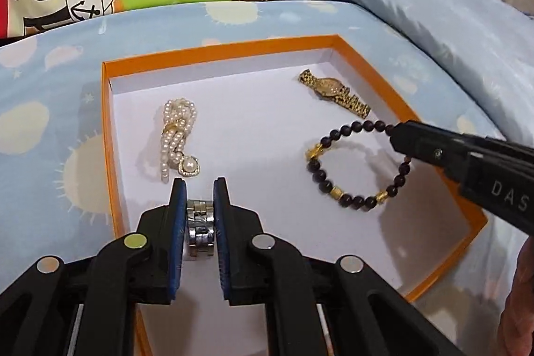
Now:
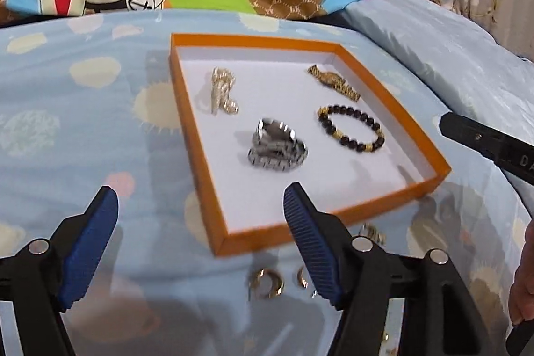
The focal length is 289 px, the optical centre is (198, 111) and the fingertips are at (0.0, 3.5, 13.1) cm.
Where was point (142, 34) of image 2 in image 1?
[81, 58]
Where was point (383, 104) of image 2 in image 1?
[395, 115]
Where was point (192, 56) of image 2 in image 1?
[137, 86]
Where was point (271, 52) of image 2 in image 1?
[246, 60]
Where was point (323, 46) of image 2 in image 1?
[315, 41]
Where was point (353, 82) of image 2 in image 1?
[358, 87]
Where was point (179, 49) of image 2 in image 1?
[114, 82]
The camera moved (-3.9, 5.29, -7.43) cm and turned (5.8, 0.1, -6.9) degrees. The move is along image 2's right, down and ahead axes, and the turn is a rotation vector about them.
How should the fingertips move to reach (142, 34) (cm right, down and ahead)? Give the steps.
Match in image 1: (81, 58)
Lens distortion: too large to triangulate
Depth by eye ≈ 32.2 cm
Right of the camera ≈ -6.5 cm
Down from the camera ≈ -8.8 cm
Offset = (right, down, depth) - fingertips = (-6.5, -8.8, 32.2) - (0.0, 3.5, 13.1) = (-6.5, -12.3, 19.1) cm
If I closed now, would that point be between the fingertips? no
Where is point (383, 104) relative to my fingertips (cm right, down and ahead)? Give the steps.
Match in image 1: (395, 115)
Lens distortion: too large to triangulate
Depth by eye ≈ 25.4 cm
Right of the camera ≈ 19.1 cm
Down from the camera ≈ -0.7 cm
Offset = (right, down, depth) - fingertips = (19.1, -0.7, 25.4) - (0.0, 3.5, 13.1) = (19.1, -4.2, 12.3) cm
If I closed now, would that point be between the fingertips? no
